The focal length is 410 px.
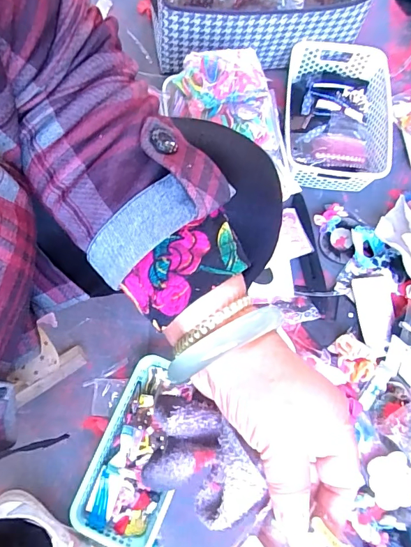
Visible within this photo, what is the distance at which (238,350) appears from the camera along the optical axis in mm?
214

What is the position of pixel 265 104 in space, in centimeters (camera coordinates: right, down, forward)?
(10.1, -28.5, 67.6)

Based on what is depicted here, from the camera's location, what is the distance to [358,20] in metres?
0.76

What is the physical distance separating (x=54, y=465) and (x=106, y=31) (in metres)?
0.66

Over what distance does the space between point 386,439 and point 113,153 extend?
631 millimetres

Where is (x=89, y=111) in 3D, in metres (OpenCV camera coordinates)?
(-0.069, -0.097, 0.238)

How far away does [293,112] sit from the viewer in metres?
0.82

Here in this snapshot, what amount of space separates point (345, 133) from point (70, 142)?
2.258 feet

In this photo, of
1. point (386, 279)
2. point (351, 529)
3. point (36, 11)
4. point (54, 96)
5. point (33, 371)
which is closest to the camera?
point (36, 11)

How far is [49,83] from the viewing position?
0.756ft

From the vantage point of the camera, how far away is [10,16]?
18.7cm

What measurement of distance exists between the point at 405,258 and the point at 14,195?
26.44 inches

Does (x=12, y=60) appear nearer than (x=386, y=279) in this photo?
Yes

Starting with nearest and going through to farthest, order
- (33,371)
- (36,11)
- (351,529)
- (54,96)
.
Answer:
(36,11)
(54,96)
(33,371)
(351,529)

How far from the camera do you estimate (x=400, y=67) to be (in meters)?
0.89

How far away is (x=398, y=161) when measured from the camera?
83.9 cm

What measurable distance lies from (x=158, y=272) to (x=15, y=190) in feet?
0.32

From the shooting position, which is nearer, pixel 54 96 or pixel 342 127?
pixel 54 96

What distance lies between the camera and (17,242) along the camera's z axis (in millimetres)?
232

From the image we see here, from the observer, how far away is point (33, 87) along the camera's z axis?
227 mm

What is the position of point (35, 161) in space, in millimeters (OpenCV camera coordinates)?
(-104, -69, 246)

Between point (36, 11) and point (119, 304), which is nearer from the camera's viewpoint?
point (36, 11)

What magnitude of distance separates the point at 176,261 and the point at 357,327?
604mm
